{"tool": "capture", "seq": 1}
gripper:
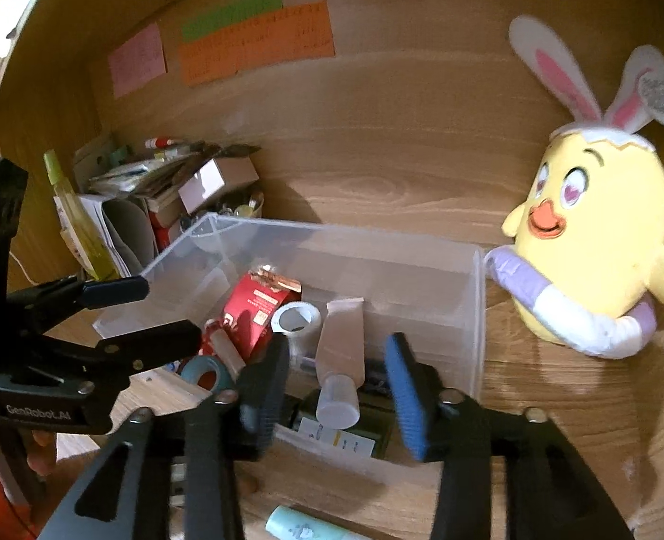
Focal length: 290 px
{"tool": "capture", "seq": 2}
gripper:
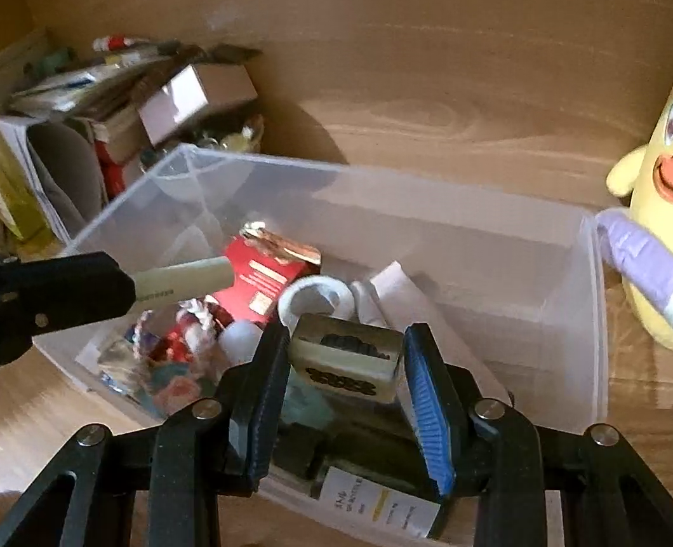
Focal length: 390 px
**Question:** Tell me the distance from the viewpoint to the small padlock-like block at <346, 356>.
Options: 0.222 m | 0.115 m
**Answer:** 0.115 m

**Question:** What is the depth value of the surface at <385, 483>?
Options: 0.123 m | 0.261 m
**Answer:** 0.123 m

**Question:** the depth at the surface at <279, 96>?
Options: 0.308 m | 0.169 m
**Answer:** 0.308 m

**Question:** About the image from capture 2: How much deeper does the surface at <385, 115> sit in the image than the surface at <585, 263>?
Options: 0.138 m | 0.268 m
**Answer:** 0.138 m

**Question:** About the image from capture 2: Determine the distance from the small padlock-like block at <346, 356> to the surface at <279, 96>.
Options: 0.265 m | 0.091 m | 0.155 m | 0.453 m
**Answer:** 0.265 m

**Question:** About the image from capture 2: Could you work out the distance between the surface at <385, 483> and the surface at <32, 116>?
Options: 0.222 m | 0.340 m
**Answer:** 0.340 m

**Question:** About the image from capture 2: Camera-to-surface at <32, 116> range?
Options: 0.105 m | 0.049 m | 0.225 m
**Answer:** 0.225 m

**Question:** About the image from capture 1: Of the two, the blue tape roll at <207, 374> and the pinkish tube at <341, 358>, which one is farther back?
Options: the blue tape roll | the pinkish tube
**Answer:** the blue tape roll

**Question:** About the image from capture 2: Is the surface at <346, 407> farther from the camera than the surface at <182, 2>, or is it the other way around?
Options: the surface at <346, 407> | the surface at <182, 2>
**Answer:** the surface at <182, 2>

